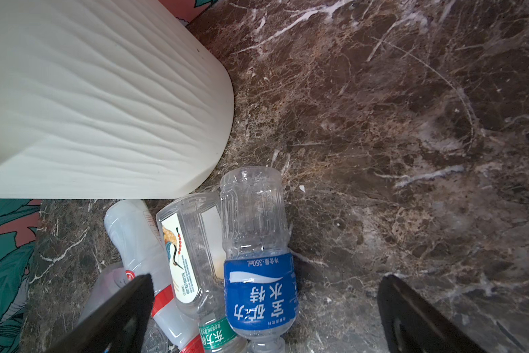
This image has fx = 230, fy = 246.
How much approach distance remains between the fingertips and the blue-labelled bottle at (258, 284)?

5 centimetres.

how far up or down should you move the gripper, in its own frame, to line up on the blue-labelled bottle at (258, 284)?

7 centimetres down.

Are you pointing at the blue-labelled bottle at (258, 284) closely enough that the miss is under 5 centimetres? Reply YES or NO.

NO.

